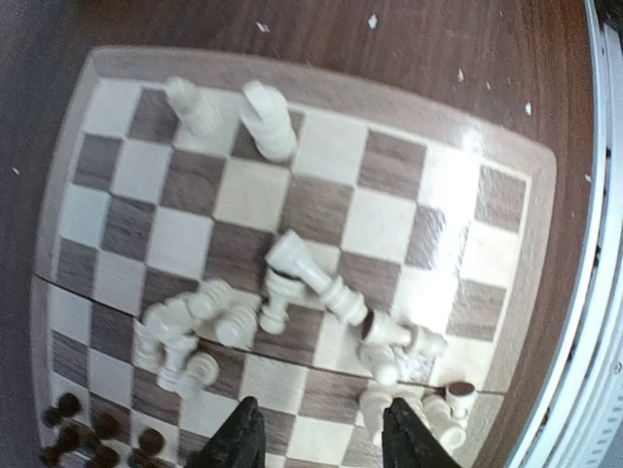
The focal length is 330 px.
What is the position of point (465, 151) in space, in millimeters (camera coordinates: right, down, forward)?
(74, -47, 151)

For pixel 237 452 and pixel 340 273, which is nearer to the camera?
pixel 237 452

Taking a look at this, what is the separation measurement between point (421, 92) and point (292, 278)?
0.433 feet

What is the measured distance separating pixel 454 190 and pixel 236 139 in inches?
4.28

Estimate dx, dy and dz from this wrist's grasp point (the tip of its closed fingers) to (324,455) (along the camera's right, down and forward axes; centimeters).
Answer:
(0.1, 6.2, 6.0)

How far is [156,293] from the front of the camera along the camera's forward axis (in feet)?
0.49

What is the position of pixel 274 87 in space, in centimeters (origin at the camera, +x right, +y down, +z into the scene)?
(-2.2, -7.7, 14.8)

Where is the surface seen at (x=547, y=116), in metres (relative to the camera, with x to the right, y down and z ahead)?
(0.156, -0.087, 0.177)

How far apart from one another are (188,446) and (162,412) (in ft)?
0.08

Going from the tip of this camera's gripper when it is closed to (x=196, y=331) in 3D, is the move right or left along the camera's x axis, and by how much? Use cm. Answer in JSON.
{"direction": "left", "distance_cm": 6.2}

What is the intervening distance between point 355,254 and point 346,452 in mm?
108

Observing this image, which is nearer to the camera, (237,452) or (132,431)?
(237,452)

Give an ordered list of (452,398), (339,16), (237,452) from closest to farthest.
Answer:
(237,452), (452,398), (339,16)

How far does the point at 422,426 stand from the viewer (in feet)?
0.24

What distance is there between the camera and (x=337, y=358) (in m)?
0.15

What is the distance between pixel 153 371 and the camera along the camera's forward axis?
148 millimetres

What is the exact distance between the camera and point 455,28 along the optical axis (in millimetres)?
174

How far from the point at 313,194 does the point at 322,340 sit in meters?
0.07

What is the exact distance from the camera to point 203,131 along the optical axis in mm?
139

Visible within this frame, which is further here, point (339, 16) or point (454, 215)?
point (339, 16)

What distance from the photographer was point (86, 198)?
146 millimetres

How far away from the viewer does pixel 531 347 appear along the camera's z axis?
0.18 m

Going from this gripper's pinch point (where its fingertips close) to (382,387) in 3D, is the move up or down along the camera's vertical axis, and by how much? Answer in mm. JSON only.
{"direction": "down", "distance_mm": 19}

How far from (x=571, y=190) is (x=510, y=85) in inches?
3.28

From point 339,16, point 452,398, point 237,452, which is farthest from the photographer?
point 339,16

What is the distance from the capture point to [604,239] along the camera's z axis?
0.18 metres

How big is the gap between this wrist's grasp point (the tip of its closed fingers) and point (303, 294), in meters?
0.07
